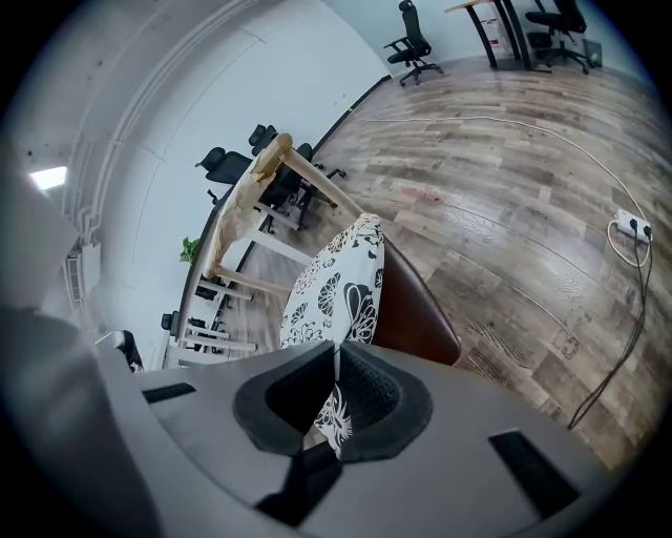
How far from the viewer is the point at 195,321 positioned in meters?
2.662

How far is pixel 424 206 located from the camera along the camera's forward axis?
737mm

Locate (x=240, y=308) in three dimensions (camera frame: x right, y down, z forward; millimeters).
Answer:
(-1466, 662, 2163)

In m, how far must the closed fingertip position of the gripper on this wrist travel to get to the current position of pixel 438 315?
0.177

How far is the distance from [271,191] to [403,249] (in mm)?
1129

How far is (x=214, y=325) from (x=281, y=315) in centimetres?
317.7

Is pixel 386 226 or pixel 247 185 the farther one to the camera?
pixel 386 226

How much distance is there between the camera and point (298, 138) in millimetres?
2270

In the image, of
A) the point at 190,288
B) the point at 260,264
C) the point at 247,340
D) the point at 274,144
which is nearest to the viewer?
the point at 274,144

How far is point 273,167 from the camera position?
24.9 cm

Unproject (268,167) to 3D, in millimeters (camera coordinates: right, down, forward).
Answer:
(-123, -173, 245)

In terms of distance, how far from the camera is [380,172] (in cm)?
106.8

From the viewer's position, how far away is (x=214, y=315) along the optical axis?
3.084 metres

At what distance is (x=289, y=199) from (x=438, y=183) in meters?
1.873

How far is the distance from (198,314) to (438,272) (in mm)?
4376

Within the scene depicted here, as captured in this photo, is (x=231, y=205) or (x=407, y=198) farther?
(x=407, y=198)

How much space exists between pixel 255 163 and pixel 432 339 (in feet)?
1.331

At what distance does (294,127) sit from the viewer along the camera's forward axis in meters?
2.136

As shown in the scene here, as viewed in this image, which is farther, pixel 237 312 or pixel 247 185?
pixel 237 312

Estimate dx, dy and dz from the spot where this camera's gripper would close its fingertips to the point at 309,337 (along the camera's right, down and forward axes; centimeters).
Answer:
(-5.8, 11.3, 23.5)

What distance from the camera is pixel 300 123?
2134 millimetres

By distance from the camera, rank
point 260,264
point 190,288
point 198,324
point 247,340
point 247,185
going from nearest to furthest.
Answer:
point 247,185 < point 190,288 < point 247,340 < point 260,264 < point 198,324

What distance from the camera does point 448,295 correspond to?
53.8 centimetres

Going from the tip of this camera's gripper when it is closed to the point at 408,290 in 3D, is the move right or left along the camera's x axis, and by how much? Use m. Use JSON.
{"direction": "right", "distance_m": 0.117}

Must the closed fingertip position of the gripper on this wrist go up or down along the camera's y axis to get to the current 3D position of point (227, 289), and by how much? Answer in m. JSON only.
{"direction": "down", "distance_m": 0.251}

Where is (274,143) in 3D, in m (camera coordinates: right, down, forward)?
(-0.098, -0.188, 0.203)

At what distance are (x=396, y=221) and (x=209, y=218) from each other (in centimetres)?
95.9
